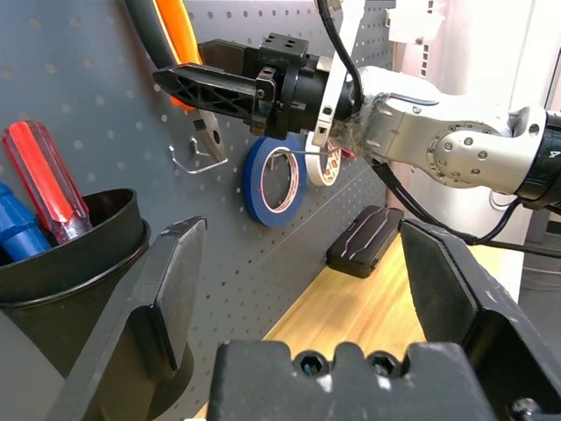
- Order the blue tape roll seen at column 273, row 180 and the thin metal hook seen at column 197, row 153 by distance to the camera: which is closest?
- the thin metal hook
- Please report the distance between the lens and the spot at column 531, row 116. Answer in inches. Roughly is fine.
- approximately 8 inches
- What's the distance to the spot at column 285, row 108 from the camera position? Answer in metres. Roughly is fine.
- approximately 0.23 metres
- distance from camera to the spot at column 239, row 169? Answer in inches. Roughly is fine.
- approximately 15 inches
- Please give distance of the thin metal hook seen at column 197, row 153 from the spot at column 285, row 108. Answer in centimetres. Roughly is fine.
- approximately 12 centimetres
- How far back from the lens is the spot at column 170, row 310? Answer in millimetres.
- approximately 91 millimetres
